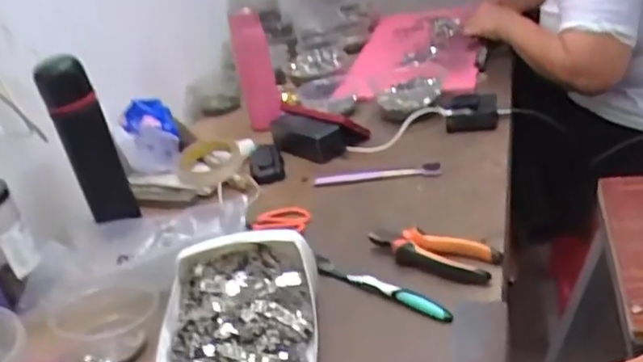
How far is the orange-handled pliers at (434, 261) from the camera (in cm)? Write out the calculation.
Opposite edges: (367, 235), (498, 264)
Actual size parallel to the image plane ≈ 15.0 cm
Size in pixels = √((498 - 367)² + (264 - 235)²) = 134 px
Focal length ≈ 620 px
Depth = focal length · actual size / size in pixels = 620 · 15.0 / 134 = 69.4 cm
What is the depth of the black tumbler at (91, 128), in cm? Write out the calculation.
Opposite edges: (51, 56), (121, 219)
Actual size parallel to the image plane ≈ 24.5 cm
Size in pixels = √((121 - 51)² + (219 - 56)²) = 177 px
Depth = focal length · actual size / size in pixels = 620 · 24.5 / 177 = 85.8 cm
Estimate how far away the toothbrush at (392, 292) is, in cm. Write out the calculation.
Opposite edges: (316, 262), (453, 317)
Actual size parallel to the image plane ≈ 15.6 cm
Size in pixels = √((453 - 316)² + (317 - 262)²) = 148 px
Depth = focal length · actual size / size in pixels = 620 · 15.6 / 148 = 65.4 cm
